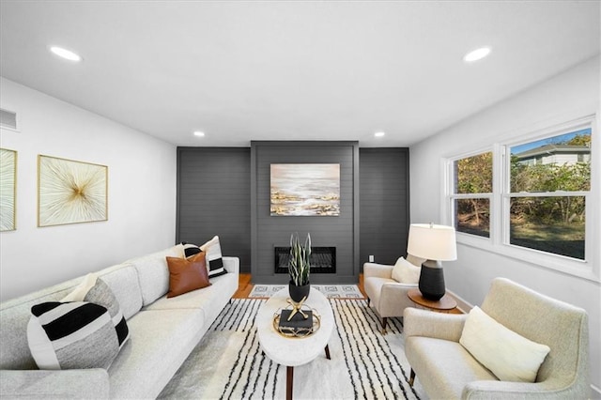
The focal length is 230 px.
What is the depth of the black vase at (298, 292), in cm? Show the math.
Endpoints: (292, 280), (292, 300)
Physical size ≈ 18.4 cm
Apparent size = 300 − 280 = 20 px
Distance = focal length × physical size / apparent size = 230 × 18.4 / 20 = 211.6 cm
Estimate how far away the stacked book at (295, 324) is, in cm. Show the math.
Endpoints: (277, 322), (314, 322)
Physical size ≈ 29.0 cm
Apparent size = 314 − 277 = 37 px
Distance = focal length × physical size / apparent size = 230 × 29.0 / 37 = 180.3 cm
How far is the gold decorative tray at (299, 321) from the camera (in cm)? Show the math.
Endpoints: (273, 321), (320, 321)
Physical size ≈ 36.5 cm
Apparent size = 320 − 273 = 47 px
Distance = focal length × physical size / apparent size = 230 × 36.5 / 47 = 178.6 cm
